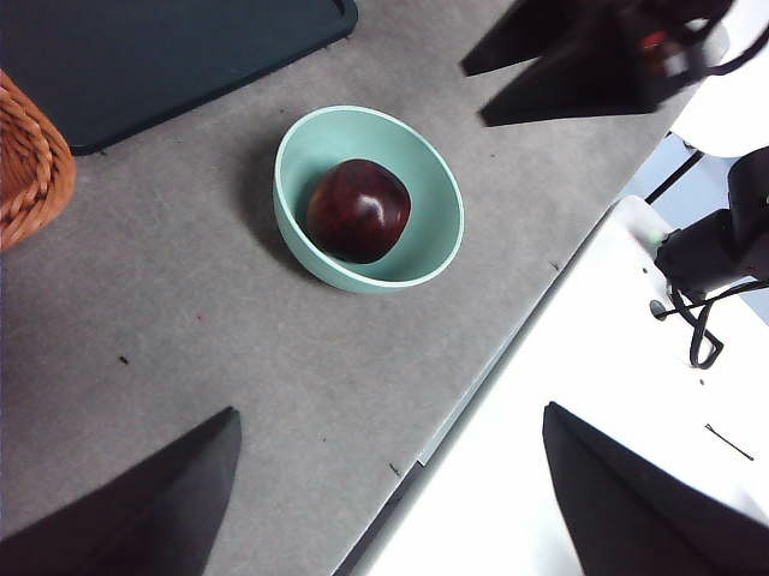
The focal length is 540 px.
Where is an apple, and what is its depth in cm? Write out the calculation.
Location: (358, 209)
Edges: (314, 189), (401, 232)
Size in pixels = sqrt((401 - 314)**2 + (232 - 189)**2) = 97 px
Real size ~ 5.8 cm
Depth = focal length * real size / size in pixels = 540 * 5.8 / 97 = 32.3 cm
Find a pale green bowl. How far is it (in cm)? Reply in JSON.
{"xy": [334, 135], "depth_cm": 35.1}
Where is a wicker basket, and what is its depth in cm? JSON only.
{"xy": [36, 159], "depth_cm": 23.7}
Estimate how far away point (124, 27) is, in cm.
34.5
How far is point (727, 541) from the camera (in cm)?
7.0
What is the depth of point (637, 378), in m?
0.444
